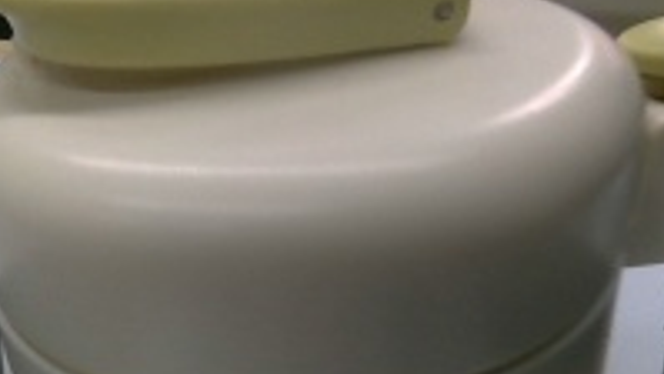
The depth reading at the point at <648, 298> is 228mm.
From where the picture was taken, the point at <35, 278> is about 57mm away.
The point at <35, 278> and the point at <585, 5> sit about 1494mm from each other.
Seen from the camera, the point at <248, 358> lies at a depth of 54mm.
